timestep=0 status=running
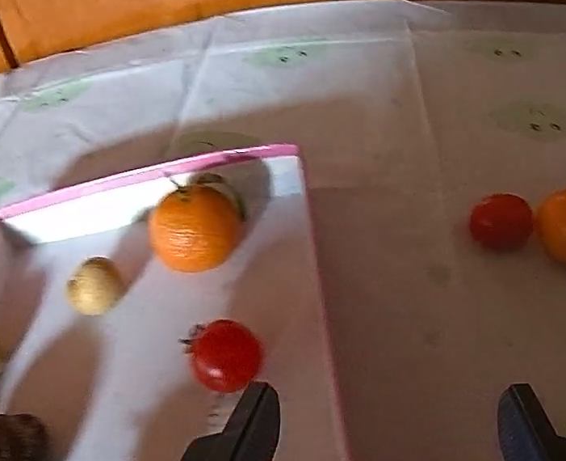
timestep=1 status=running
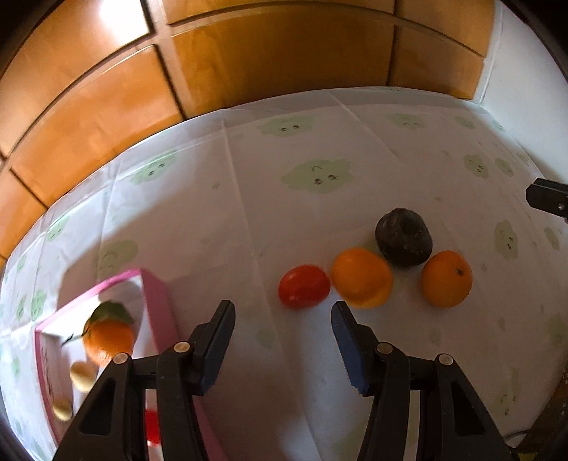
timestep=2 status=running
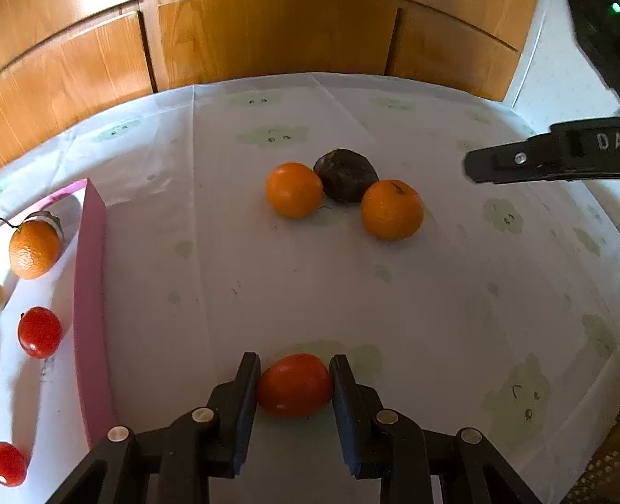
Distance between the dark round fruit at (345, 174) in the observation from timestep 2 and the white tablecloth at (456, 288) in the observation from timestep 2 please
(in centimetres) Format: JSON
{"result_cm": 10.3}
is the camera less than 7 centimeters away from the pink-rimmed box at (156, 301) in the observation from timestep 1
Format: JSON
{"result": false}
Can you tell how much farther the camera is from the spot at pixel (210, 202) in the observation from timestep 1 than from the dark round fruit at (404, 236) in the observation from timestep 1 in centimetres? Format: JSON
{"result_cm": 5.1}
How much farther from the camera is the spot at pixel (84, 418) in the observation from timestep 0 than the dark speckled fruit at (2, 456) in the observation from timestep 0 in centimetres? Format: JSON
{"result_cm": 3.5}
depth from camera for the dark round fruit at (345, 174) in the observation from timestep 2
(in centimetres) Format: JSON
{"result_cm": 18.4}
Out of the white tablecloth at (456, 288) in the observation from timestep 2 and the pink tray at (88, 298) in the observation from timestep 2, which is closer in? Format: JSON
{"result": "pink tray"}
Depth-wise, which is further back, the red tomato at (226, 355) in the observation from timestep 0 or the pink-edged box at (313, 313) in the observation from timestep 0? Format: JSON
{"result": "pink-edged box"}
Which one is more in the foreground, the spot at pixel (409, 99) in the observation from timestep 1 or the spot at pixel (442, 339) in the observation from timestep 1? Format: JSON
{"result": "spot at pixel (442, 339) in the observation from timestep 1"}
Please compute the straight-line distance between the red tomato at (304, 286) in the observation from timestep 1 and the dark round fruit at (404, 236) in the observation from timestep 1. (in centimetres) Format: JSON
{"result_cm": 7.6}
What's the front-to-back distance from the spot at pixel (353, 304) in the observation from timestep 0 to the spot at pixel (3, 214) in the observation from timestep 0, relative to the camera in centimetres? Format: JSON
{"result_cm": 4.6}
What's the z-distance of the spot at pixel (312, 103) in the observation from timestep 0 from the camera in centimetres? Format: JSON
{"result_cm": 32.1}
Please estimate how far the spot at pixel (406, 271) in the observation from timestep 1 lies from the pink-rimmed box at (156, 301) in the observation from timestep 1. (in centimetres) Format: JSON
{"result_cm": 17.3}
